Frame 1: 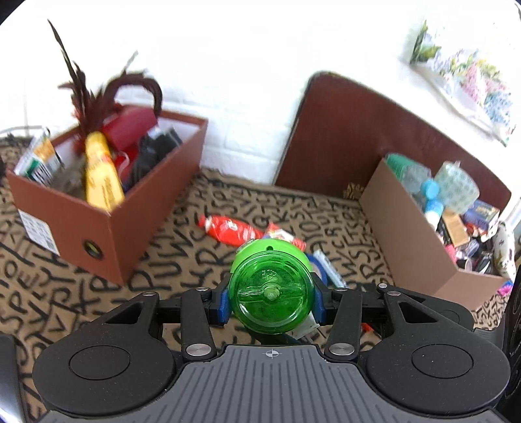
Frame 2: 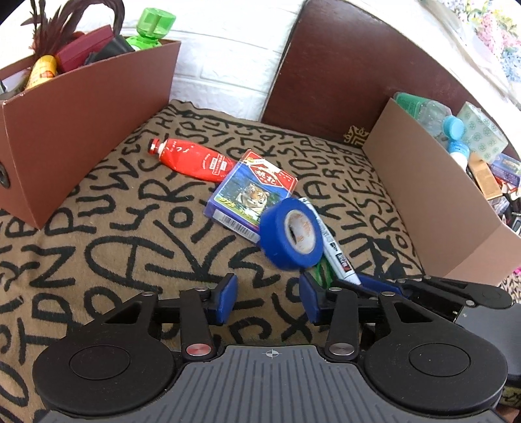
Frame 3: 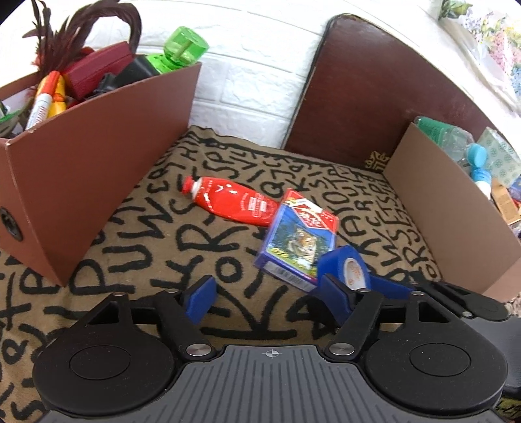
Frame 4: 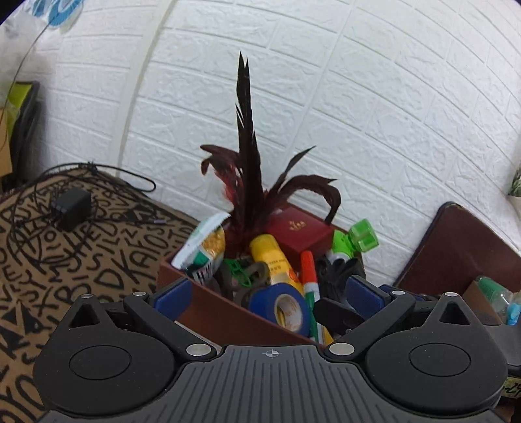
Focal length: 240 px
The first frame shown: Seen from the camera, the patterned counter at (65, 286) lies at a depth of 0.20 metres.
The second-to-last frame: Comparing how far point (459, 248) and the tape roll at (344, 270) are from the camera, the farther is point (459, 248).
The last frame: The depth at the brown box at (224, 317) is 0.17 metres.
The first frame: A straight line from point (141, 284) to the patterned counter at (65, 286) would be 0.10 metres long.
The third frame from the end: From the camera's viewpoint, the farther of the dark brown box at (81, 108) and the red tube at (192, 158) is the red tube.
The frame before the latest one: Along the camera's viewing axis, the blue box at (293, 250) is 0.19 metres out.
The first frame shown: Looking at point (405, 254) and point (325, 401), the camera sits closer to point (325, 401).
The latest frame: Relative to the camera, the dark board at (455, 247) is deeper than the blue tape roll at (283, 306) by 0.21 metres.
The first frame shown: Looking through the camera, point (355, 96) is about 0.40 metres away.
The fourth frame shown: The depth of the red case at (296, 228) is 0.31 metres.
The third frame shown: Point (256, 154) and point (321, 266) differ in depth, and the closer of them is point (321, 266).
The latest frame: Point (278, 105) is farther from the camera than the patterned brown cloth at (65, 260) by 0.15 metres.
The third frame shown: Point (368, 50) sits 0.28 metres from the camera.
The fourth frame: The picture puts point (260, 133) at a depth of 0.40 metres.
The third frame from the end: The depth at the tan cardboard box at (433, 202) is 0.26 metres.
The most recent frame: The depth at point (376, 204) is 0.42 metres.
